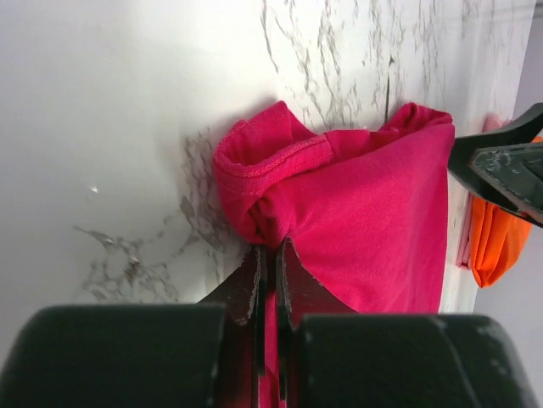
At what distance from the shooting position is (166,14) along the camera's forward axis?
0.349 feet

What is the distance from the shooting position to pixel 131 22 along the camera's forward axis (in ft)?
0.325

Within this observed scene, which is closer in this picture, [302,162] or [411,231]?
[302,162]

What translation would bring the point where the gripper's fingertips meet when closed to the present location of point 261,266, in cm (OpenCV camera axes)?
(-0.3, 0.2, -3.9)

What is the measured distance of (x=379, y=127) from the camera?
0.228m

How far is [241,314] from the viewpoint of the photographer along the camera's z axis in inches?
2.77

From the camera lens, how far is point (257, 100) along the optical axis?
0.142m

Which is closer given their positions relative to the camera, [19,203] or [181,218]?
[19,203]

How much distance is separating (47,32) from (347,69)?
14.5cm

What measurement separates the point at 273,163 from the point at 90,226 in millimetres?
70

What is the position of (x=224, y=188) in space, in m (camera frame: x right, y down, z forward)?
(-0.021, -0.007, 0.131)

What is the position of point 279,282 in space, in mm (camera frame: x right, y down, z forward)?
(1, 22, 97)

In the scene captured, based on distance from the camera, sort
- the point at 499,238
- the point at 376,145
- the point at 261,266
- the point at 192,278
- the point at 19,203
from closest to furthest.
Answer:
the point at 19,203 → the point at 261,266 → the point at 192,278 → the point at 376,145 → the point at 499,238

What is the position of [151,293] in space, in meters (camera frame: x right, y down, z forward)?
(-0.046, 0.033, 0.123)

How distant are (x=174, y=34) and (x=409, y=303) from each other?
24.5cm

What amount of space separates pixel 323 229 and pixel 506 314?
761 mm

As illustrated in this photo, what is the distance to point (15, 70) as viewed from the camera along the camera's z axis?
0.082 meters

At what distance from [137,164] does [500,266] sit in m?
0.523

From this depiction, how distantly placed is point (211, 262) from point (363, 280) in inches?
3.77

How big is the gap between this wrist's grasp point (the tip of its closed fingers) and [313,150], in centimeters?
4.9

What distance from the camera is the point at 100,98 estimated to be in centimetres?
9.7

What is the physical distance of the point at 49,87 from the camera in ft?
0.287

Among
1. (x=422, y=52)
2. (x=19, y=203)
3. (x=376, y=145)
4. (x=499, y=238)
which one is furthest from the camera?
(x=499, y=238)

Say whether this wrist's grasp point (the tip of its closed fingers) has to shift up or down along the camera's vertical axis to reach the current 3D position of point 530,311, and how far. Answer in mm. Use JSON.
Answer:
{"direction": "down", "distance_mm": 202}

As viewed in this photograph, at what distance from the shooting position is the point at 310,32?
158mm

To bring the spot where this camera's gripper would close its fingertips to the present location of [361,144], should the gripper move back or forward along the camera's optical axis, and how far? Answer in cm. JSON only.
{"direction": "forward", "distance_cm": 4.5}

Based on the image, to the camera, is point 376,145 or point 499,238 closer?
point 376,145
